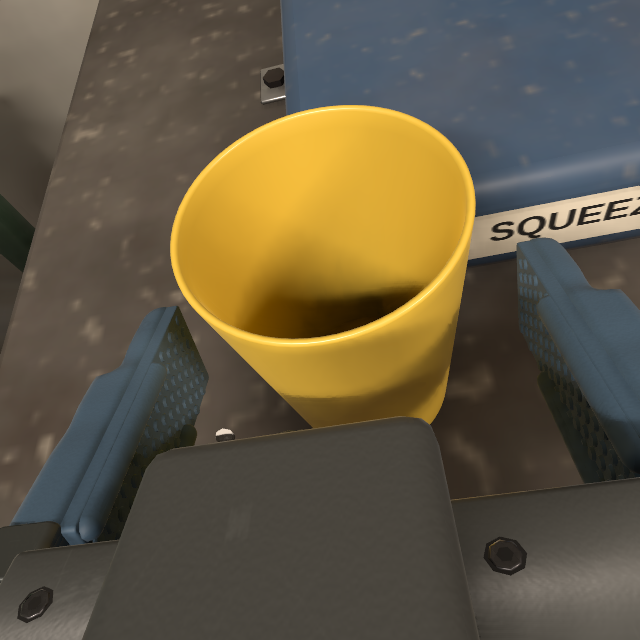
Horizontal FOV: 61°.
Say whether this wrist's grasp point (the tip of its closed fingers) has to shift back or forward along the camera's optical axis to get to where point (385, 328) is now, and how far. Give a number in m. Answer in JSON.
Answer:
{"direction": "back", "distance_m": 0.047}

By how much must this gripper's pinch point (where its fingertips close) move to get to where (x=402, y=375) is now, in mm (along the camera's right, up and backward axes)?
(12, -15, 21)

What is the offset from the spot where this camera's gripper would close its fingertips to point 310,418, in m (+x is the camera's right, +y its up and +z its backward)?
(-0.011, -0.033, -0.013)

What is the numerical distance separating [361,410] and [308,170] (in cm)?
7.3

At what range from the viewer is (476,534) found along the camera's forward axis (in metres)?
0.066

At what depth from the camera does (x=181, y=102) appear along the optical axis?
336 mm

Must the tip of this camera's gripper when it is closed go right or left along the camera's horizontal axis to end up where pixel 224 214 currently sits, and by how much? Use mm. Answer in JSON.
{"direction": "left", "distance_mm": 36}

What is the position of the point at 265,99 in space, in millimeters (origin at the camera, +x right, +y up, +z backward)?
(-32, 128, -315)

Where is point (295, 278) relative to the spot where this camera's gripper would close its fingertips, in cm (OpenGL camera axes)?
(-1.7, 1.3, -3.4)

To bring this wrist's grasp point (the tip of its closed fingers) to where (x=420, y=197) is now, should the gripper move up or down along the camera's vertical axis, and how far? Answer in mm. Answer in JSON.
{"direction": "up", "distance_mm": 34}

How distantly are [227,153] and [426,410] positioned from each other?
10.1 centimetres

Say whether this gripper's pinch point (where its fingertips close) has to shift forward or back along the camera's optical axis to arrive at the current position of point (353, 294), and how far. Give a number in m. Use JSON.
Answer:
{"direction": "forward", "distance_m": 0.053}

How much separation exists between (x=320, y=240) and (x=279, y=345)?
8.1 cm

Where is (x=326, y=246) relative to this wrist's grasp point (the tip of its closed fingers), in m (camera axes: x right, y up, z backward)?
(-0.006, 0.024, -0.030)

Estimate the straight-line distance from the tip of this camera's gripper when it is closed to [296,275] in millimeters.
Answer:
40

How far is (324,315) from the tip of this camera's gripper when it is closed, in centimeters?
5.7

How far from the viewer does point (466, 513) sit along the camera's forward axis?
0.069 meters

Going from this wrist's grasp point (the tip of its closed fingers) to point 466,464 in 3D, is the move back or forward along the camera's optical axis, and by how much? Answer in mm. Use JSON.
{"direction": "forward", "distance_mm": 31}

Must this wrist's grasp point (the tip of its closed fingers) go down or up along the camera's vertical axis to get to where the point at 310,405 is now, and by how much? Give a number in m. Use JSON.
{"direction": "down", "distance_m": 0.025}

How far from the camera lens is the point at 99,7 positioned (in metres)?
0.425
